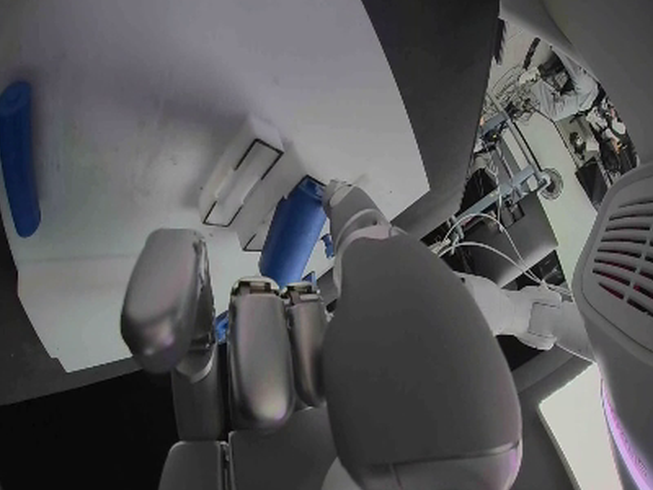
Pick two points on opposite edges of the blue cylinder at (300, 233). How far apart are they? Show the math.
Physical span ≈ 3.0 cm
Endpoints: (271, 221), (316, 241)
Apparent span = sqrt((316 - 271)^2 + (241 - 221)^2) = 49 px
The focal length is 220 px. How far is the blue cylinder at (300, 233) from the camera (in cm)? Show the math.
Distance = focal length * physical span / apparent span = 220 * 3.0 / 49 = 13.5 cm
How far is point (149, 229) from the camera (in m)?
0.10
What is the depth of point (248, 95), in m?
0.08
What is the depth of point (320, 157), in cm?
14.1
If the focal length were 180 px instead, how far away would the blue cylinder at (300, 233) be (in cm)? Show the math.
Distance = focal length * physical span / apparent span = 180 * 3.0 / 49 = 11.0 cm
